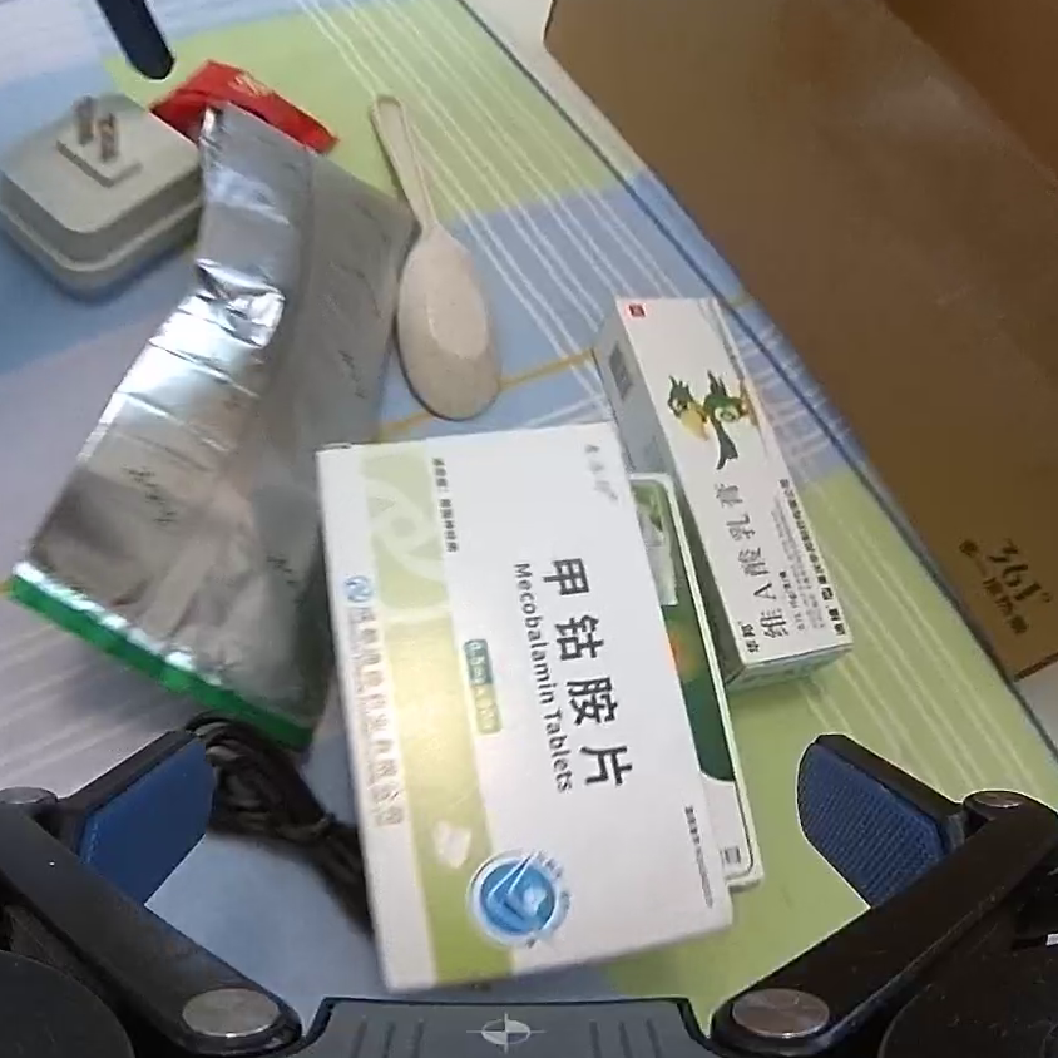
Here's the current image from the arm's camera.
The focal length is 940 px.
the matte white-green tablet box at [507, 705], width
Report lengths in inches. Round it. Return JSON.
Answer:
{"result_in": 3}
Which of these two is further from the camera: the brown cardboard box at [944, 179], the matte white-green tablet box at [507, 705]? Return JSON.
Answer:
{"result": "brown cardboard box"}
